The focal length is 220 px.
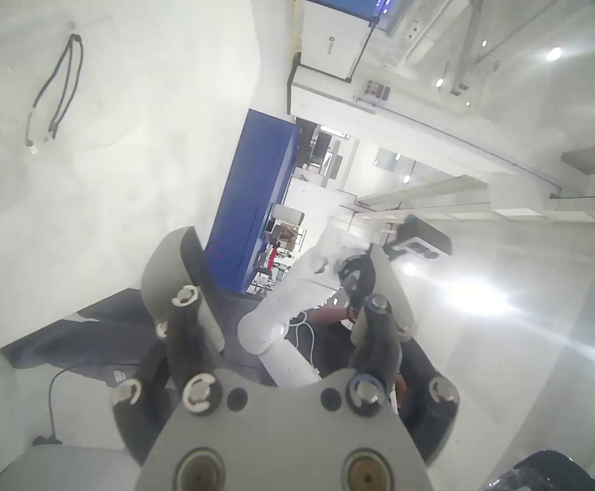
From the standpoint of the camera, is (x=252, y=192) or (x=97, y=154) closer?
(x=97, y=154)

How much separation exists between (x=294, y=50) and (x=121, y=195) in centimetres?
517.5

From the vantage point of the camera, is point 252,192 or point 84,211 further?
point 252,192

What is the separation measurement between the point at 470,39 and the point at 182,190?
631.4cm

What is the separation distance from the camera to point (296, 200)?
775.3 centimetres

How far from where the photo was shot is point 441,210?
232.59 inches

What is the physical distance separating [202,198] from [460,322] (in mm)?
6019

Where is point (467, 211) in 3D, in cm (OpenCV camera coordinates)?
(430.8, -82.0, 520.8)

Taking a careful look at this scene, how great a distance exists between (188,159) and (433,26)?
6.412 m

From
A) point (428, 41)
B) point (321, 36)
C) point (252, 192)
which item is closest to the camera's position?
point (252, 192)

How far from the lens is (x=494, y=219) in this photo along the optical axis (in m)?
4.682

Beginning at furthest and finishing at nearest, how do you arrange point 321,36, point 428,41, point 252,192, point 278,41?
point 428,41, point 321,36, point 278,41, point 252,192

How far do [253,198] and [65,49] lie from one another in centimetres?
61.6

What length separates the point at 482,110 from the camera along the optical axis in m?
4.280

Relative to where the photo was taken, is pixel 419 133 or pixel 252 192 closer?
pixel 252 192

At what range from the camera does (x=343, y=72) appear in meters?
4.181

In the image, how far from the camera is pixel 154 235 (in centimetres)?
40.9

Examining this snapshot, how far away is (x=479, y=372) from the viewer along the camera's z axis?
13.159ft

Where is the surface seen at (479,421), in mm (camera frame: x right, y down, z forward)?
(3475, 3200, 3685)

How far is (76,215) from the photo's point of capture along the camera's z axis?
0.770ft

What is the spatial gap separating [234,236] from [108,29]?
24.41 inches

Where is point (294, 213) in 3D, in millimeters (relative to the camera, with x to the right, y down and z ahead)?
(29, -160, 1112)

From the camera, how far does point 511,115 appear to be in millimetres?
3837
